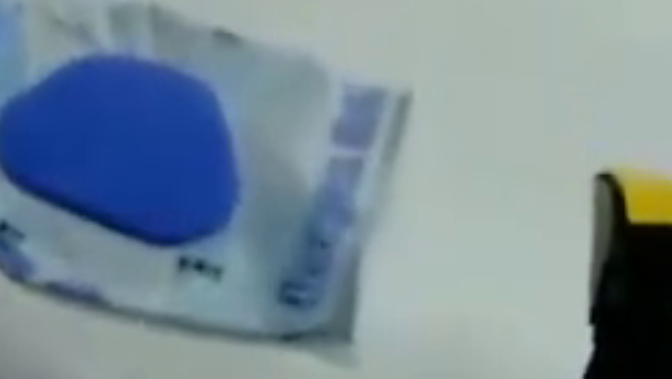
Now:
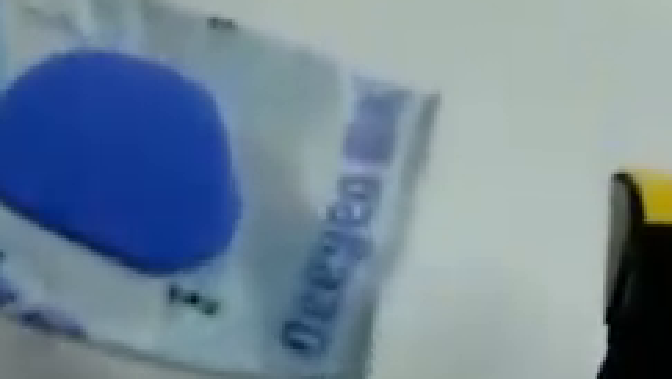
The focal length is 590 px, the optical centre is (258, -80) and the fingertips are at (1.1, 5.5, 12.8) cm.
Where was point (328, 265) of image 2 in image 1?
[319, 232]
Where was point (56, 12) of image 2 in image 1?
[76, 22]
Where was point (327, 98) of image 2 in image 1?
[318, 95]
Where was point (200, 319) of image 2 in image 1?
[206, 284]
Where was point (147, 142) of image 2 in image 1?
[159, 132]
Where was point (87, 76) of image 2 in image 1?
[102, 78]
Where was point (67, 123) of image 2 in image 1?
[85, 118]
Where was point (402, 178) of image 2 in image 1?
[382, 157]
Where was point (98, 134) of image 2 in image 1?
[114, 126]
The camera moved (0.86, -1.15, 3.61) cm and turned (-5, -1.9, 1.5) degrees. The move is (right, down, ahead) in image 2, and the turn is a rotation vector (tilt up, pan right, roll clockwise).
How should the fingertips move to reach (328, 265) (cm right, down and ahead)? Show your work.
In image 1: (319, 232)
Lens distortion: too large to triangulate
Depth ≈ 14.4 cm
Right of the camera ≈ 2.0 cm
Down from the camera ≈ 9.7 cm
Offset = (right, down, depth) - fingertips = (2.0, 9.7, 14.4) - (1.1, 5.5, 12.8) = (0.9, 4.2, 1.6) cm
Between the fingers? no
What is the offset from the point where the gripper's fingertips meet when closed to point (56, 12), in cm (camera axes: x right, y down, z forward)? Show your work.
In image 1: (76, 22)
Lens distortion: small
With the camera's turn undone = (76, 22) rotated by (5, 1.9, -1.5) degrees = (101, -27)
Shift in x = 101 - 56 = 45 px
Pixels from centre = 101 - 258 = -157 px
Depth = (focal length * move right - pixels from centre * move ahead) / shift = (590 * 0.86 - (-157) * 3.61) / 45 = (507.4 - (-566.77)) / 45 = 1074.17 / 45 = 23.9 cm
Right of the camera ≈ -8.6 cm
Down from the camera ≈ 3.9 cm
Offset = (right, down, depth) - fingertips = (-8.6, 3.9, 23.9) - (1.1, 5.5, 12.8) = (-9.7, -1.6, 11.1) cm
Between the fingers? no
